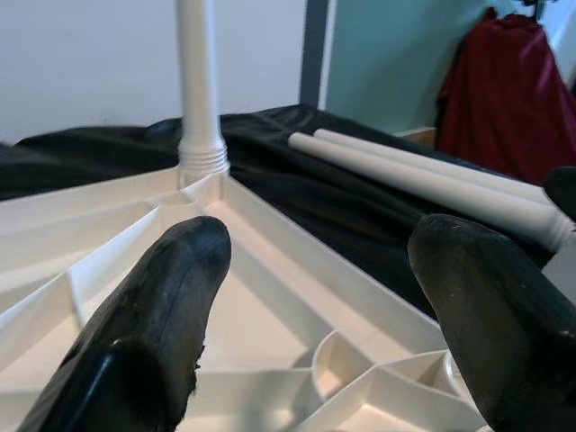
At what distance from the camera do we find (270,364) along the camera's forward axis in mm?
212

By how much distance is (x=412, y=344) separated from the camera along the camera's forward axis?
0.711ft

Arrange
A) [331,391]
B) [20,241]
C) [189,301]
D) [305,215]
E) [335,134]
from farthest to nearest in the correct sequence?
[335,134], [305,215], [20,241], [331,391], [189,301]

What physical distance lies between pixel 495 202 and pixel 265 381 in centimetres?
30.4

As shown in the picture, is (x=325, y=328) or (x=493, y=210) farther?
(x=493, y=210)

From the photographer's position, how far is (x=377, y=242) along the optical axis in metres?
0.32

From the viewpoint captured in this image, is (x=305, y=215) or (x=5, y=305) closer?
(x=5, y=305)

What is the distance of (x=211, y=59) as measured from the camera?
0.31 m

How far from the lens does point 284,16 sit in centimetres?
77.2

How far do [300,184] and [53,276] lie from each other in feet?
0.78

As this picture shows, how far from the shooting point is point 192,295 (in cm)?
7.2

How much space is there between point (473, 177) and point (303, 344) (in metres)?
0.31

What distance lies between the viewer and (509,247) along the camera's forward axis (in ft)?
0.24

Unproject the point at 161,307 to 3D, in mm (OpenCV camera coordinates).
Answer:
(-22, 16, 62)

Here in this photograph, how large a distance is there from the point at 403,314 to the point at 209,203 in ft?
0.67

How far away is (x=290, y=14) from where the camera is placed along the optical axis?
0.78 meters

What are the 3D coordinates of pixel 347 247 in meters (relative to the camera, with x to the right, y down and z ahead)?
(0.047, 0.026, 0.307)

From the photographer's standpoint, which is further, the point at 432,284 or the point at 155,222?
the point at 155,222

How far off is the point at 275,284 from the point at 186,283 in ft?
0.62

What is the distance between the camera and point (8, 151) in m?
0.45

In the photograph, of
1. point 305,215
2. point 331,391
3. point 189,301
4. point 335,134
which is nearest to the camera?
point 189,301

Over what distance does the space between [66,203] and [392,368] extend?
0.934ft

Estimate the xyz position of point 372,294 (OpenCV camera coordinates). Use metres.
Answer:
(0.052, 0.051, 0.235)
